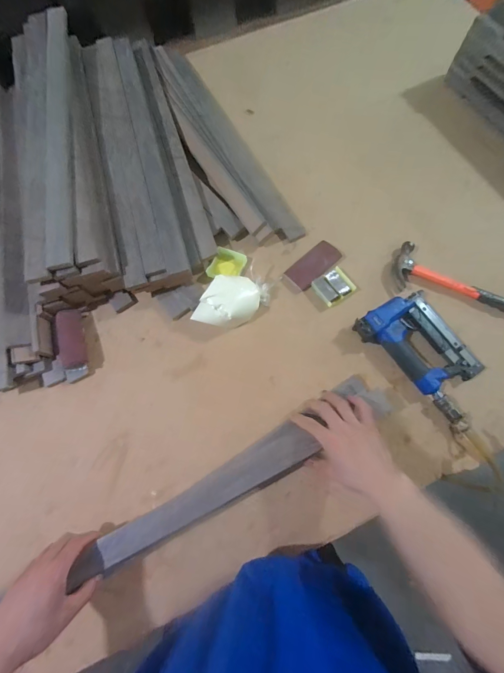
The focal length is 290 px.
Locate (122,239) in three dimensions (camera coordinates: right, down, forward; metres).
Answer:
(-0.252, -0.189, 0.574)

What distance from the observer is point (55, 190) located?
54.9 cm

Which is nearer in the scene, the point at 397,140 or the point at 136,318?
the point at 136,318

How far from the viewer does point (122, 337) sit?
0.589m

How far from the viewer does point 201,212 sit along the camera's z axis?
63.1 cm

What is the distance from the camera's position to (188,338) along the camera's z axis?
576 mm

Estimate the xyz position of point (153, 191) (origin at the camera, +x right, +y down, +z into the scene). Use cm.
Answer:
(-20.2, -29.6, 60.3)

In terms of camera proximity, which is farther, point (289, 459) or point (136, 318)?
point (136, 318)

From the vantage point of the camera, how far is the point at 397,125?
2.513 ft

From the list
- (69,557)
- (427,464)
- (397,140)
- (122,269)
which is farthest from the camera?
(397,140)

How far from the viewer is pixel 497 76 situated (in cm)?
68.2

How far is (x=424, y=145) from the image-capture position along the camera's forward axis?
0.740 m

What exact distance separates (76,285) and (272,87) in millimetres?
794

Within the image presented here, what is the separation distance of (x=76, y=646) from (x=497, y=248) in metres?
0.983

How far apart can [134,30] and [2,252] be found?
69.03 inches

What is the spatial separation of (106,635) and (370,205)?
0.908m

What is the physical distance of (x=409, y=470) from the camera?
1.586 feet

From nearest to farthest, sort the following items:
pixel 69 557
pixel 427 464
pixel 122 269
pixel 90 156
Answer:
pixel 69 557
pixel 427 464
pixel 122 269
pixel 90 156

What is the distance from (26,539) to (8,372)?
279 mm

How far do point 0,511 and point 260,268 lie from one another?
63.1 cm

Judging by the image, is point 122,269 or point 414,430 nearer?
point 414,430

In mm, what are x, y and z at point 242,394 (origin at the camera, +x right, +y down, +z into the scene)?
(-18, 105, 538)

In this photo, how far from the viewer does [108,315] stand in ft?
1.975
